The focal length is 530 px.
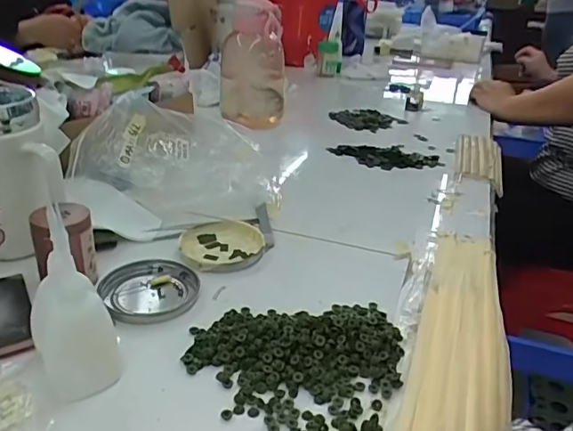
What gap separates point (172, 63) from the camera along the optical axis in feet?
2.39

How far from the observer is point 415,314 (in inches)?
16.88

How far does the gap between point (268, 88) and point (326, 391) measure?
62.6cm

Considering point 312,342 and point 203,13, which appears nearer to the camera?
point 312,342

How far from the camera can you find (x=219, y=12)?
1064 millimetres

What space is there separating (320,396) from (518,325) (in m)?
1.00

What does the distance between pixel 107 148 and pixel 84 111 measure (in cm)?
9.1

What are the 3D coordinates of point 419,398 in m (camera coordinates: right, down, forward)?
(0.086, 0.118, 0.340)

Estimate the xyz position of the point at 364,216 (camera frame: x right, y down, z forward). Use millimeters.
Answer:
(126, 2, 854)

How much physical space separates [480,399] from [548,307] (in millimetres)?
921

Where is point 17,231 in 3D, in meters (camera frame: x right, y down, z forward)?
(-0.230, 0.013, 0.450)

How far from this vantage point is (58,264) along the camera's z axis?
1.035 feet

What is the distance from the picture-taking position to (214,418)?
0.32 m

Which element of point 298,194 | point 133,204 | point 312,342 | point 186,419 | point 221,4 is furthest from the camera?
point 221,4

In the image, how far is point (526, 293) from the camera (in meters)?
1.11

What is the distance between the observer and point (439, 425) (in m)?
0.32

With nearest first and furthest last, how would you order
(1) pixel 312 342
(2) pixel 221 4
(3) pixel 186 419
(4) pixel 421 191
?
1. (3) pixel 186 419
2. (1) pixel 312 342
3. (4) pixel 421 191
4. (2) pixel 221 4

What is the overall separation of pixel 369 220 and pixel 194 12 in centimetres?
55.3

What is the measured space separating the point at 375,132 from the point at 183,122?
0.41 m

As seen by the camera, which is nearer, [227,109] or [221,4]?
[227,109]

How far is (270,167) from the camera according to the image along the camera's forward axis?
35.80 inches

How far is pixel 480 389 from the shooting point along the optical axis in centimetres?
34.7

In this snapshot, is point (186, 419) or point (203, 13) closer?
point (186, 419)
